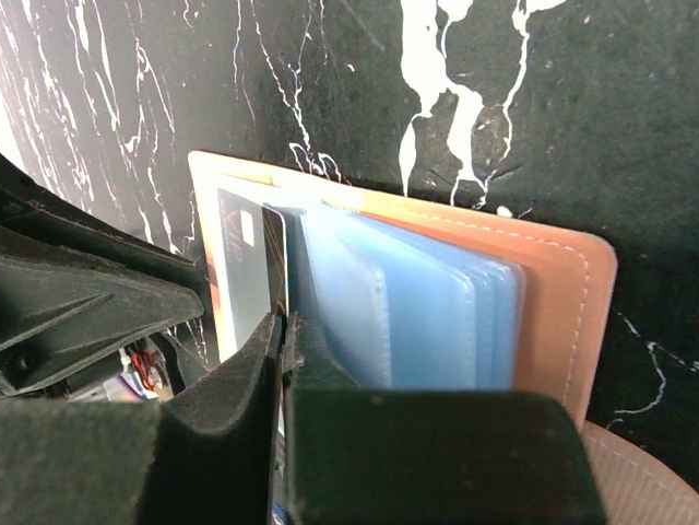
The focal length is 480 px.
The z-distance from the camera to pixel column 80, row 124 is 29.6 centimetres.
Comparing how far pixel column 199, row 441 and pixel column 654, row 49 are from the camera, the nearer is pixel column 199, row 441.
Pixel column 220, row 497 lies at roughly 5.3 centimetres from the camera.
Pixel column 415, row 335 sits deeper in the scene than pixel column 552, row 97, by 2.7 centimetres.
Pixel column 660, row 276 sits 8.3 centimetres from the camera.
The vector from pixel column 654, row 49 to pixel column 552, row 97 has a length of 1.6 centimetres.
